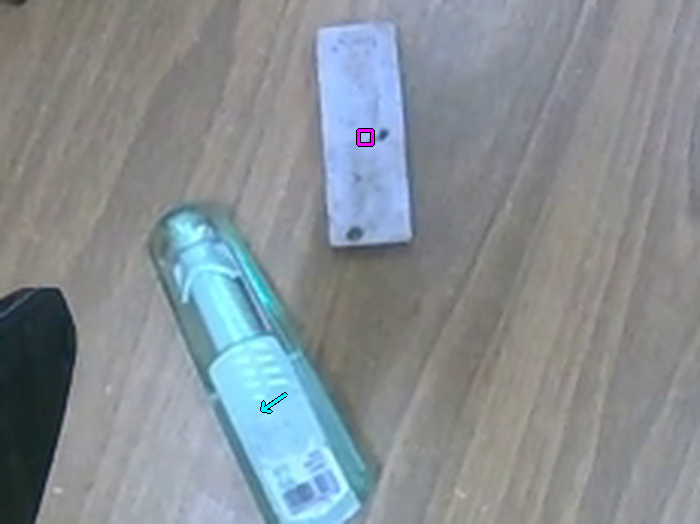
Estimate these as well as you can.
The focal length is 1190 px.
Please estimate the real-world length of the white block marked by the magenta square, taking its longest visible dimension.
0.054 m

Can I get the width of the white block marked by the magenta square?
0.020 m

